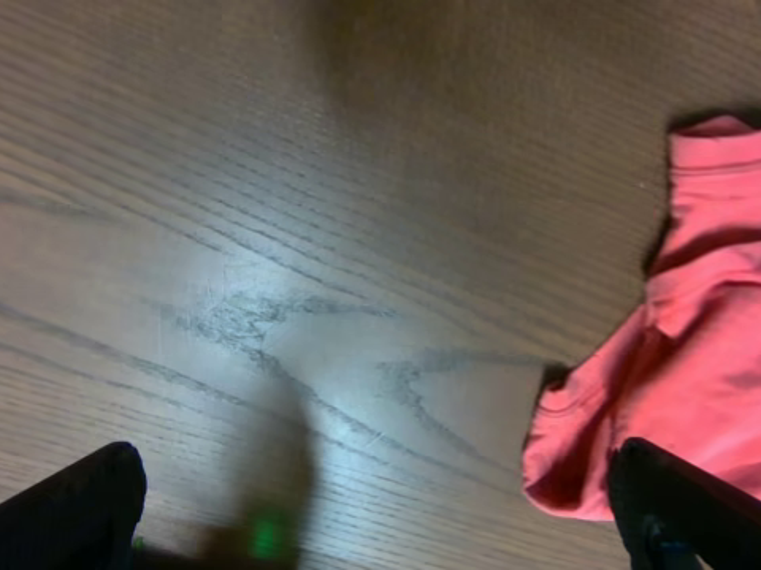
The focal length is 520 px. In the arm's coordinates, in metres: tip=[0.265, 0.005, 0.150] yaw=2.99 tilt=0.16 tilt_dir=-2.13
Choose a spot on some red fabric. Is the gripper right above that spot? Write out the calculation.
Red fabric: at (734, 372)
Spot straight below the gripper: (354, 253)
Gap right in the picture: about 0.172 m
Gap up in the picture: about -0.046 m
Picture right, in the arm's axes = (cos(yaw), sin(yaw)) = (cos(2.99), sin(2.99)) = (-0.989, 0.151)
Picture up, in the arm's axes = (-sin(yaw), cos(yaw)) = (-0.151, -0.989)
Move = gap right * picture right + gap up * picture up = 0.172 * (-0.989, 0.151) + (-0.046) * (-0.151, -0.989) = (-0.163, 0.071) m
Target = tip + move = (0.265, 0.005) + (-0.163, 0.071) = (0.102, 0.076) m
Distance to move = sqrt((-0.163)^2 + 0.071^2) = 0.178 m
Lined up (within 0.02 m)? 0.178 >= 0.02, so no
